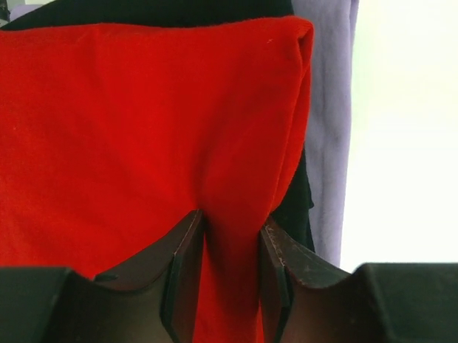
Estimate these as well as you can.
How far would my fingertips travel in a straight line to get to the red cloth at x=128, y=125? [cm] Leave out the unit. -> 6.8
